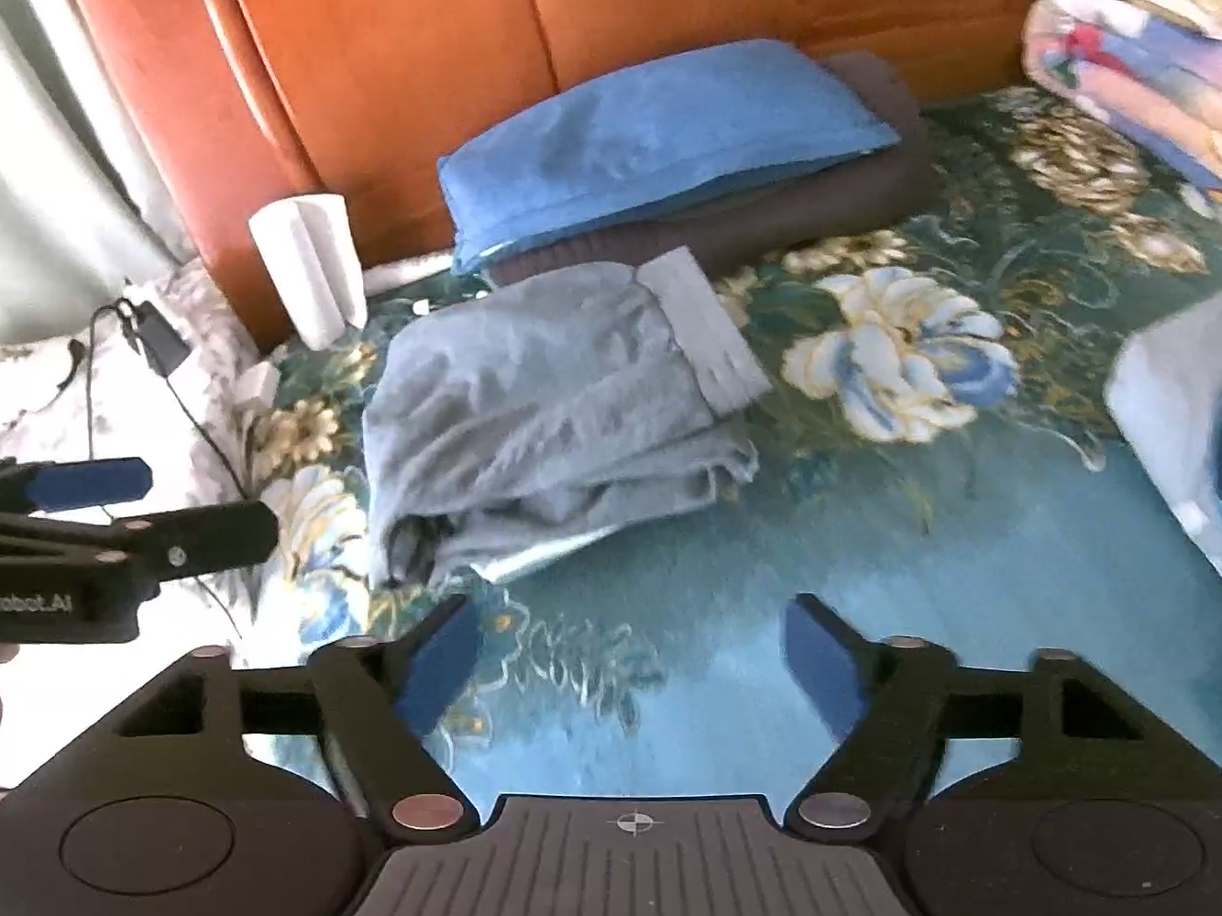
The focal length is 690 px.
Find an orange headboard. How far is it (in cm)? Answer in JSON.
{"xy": [308, 5], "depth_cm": 50.0}
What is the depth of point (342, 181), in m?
0.642
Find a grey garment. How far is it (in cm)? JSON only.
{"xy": [557, 406], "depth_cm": 43.9}
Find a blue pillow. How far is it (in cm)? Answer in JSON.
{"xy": [689, 128], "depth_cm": 56.4}
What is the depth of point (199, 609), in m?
0.471
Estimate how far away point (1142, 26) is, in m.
0.557
